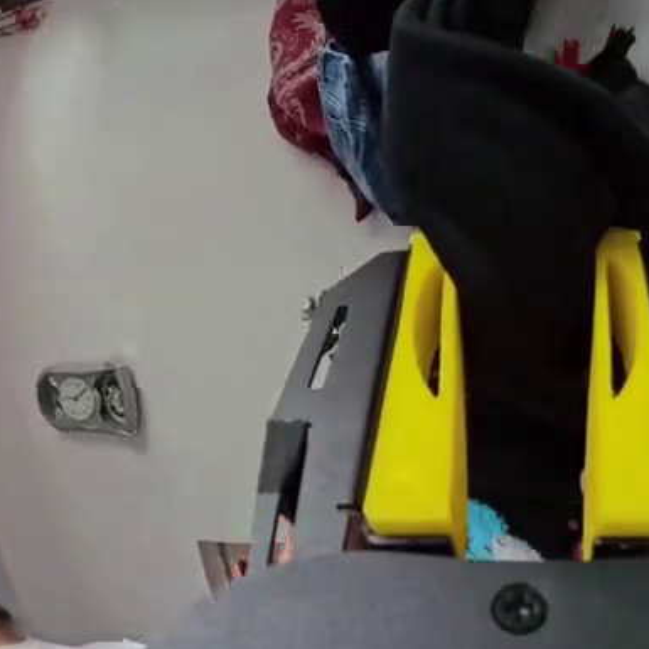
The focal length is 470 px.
pixel 174,275 observed depth:
2.1 m
3D distance between pixel 174,275 and pixel 221,194:
0.4 m
depth of pixel 137,459:
2.3 m
